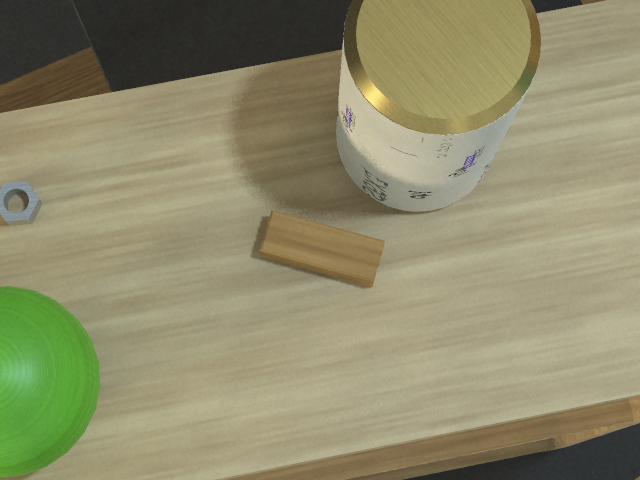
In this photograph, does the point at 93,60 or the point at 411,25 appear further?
the point at 93,60

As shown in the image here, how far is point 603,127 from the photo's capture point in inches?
23.00

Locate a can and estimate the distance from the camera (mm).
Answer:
(431, 94), 459 mm

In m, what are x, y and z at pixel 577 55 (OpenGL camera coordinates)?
(0.109, 0.078, -0.590)

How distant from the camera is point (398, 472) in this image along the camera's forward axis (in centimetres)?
117.2

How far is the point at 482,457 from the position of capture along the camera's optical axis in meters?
1.175

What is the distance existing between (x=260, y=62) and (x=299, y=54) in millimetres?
50

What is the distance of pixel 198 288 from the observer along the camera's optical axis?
56.8 centimetres

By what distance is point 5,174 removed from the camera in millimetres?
577

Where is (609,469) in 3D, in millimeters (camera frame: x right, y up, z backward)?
(246, -195, -1190)

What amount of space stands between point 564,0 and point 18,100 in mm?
500

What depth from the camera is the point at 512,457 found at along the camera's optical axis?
119.1cm

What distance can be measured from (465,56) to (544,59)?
13.8 cm

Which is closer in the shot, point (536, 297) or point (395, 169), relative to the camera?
point (395, 169)

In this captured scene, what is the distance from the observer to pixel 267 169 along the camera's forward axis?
57.9 cm

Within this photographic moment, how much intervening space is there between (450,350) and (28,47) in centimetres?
161.6

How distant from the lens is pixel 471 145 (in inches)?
18.93

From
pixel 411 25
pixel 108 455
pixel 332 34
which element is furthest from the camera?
pixel 332 34
